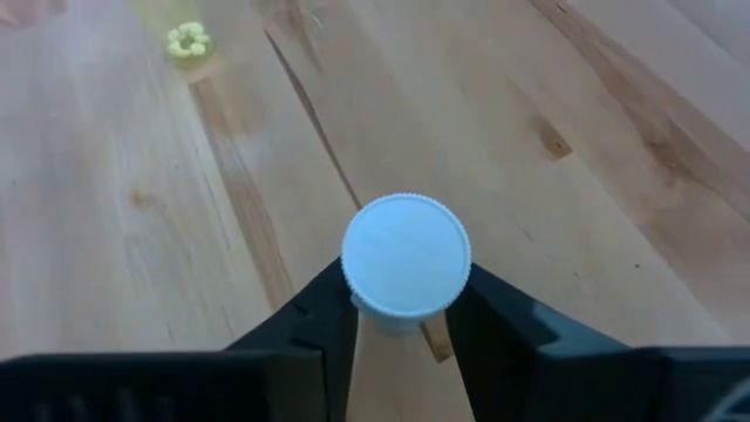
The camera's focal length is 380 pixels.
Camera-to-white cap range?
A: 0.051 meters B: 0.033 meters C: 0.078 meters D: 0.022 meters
C
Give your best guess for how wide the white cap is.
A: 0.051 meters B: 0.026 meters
B
